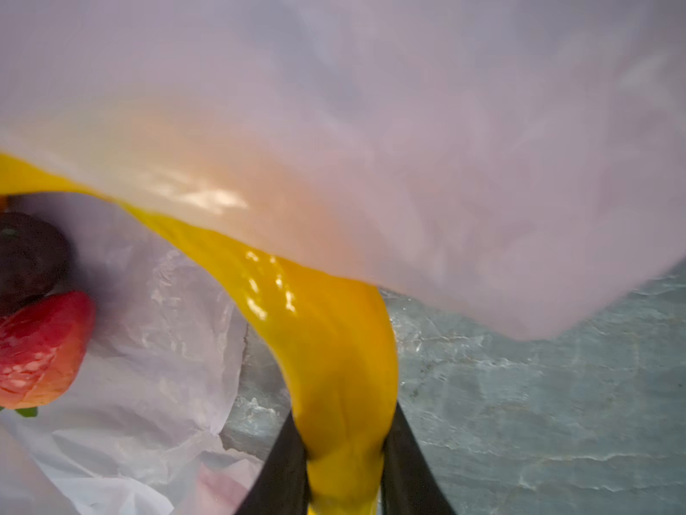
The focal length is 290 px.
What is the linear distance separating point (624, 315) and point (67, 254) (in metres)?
0.323

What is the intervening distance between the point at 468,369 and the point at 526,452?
0.204 feet

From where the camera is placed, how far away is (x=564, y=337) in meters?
0.148

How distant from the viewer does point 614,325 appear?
0.142m

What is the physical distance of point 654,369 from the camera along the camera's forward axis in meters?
0.144

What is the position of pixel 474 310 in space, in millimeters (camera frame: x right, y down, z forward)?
(69, 25, 152)

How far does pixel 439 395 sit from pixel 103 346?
234mm

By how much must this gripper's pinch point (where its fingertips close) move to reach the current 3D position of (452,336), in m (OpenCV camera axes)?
(0.061, -0.008, 0.063)

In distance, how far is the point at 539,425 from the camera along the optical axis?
0.166 metres

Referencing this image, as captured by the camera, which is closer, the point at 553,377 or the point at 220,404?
the point at 553,377

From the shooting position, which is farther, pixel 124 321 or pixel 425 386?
pixel 124 321

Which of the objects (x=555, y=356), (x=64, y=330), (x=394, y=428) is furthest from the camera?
(x=64, y=330)

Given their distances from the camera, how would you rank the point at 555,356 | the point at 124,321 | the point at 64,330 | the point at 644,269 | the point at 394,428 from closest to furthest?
the point at 394,428
the point at 644,269
the point at 555,356
the point at 64,330
the point at 124,321

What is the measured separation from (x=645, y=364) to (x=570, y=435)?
0.053 m

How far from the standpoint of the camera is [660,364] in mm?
143

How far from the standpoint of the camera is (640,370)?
14.6 cm

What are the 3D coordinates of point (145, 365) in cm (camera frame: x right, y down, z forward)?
(-14.2, 7.2, 20.9)

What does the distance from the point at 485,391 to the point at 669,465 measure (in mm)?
100

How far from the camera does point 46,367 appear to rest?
17.1 cm

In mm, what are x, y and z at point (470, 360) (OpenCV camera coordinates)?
(71, 53, 162)

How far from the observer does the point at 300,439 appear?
74mm

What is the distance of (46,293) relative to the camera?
186 millimetres

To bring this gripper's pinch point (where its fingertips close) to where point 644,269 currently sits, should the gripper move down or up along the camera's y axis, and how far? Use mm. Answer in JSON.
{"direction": "up", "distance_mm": 43}

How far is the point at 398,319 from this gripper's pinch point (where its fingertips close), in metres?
0.076

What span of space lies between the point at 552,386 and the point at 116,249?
269mm

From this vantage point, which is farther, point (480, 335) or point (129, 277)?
point (129, 277)

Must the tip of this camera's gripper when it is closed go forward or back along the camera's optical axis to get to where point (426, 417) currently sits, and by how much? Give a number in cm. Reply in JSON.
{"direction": "forward", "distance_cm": 8.3}
